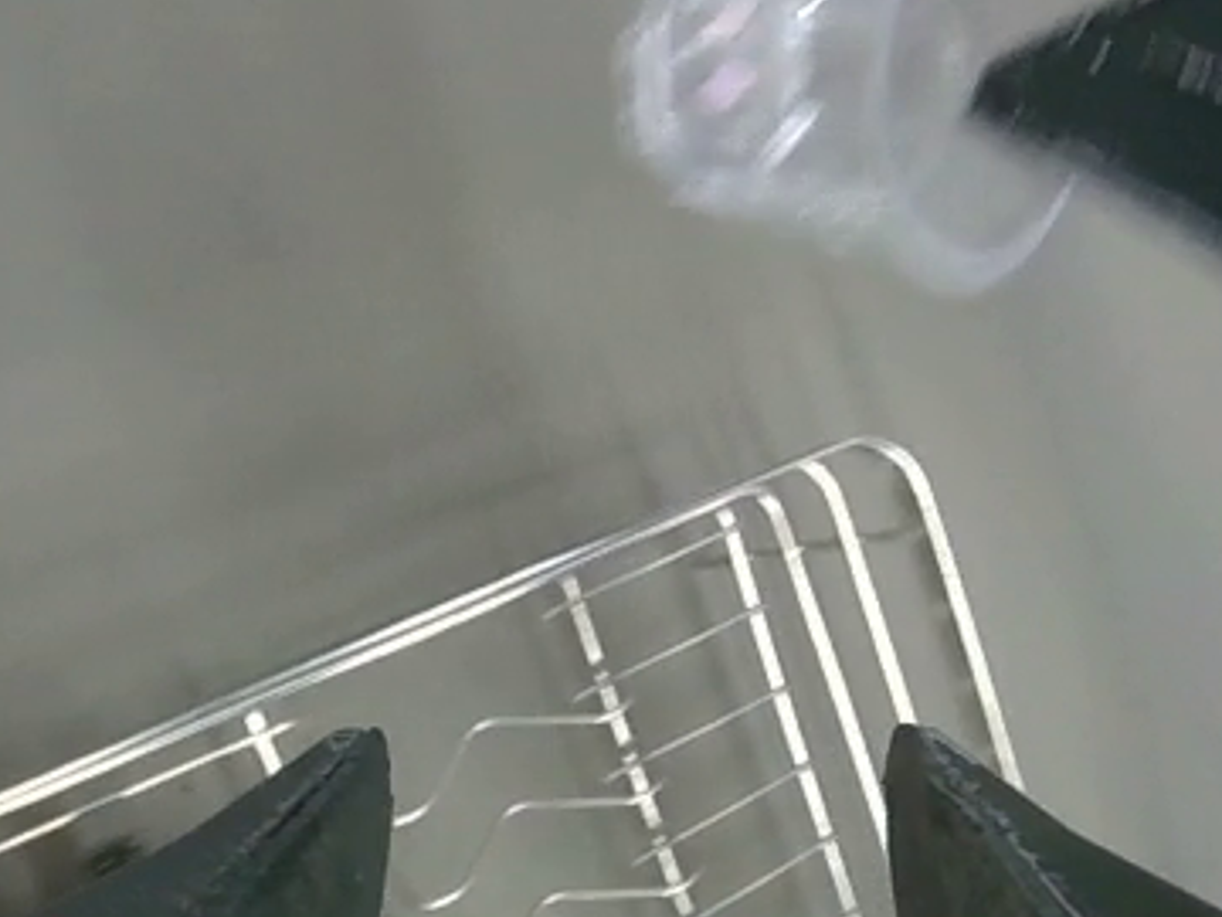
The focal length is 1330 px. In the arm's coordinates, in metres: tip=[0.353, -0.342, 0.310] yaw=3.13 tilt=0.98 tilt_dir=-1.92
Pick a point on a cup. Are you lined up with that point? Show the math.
Cup: at (799, 62)
Going straight down, the gripper lands at: (239, 680)
Offset right in the image ≈ 0.064 m
Offset up in the image ≈ 0.117 m
Image right, in the arm's axes = (cos(yaw), sin(yaw)) = (cos(3.13), sin(3.13)) = (-1.000, 0.012)
Image up, in the arm's axes = (-sin(yaw), cos(yaw)) = (-0.012, -1.000)
Move = offset right × image right + offset up × image up = 0.064 × (-1.000, 0.012) + 0.117 × (-0.012, -1.000) = (-0.065, -0.116) m
Goal = tip + move = (0.353, -0.342) + (-0.065, -0.116) = (0.288, -0.458) m
Length of the move = √((-0.065)² + (-0.116)²) = 0.133 m
Lined up (within 0.02 m)? 0.133 ≥ 0.02, so no
